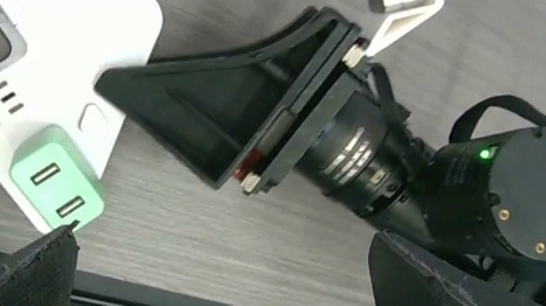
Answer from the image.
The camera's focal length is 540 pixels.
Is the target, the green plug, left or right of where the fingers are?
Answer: left
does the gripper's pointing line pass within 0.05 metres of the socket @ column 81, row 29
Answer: no
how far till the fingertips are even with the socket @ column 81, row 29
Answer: 0.151 metres
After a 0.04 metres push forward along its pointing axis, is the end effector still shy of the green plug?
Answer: yes
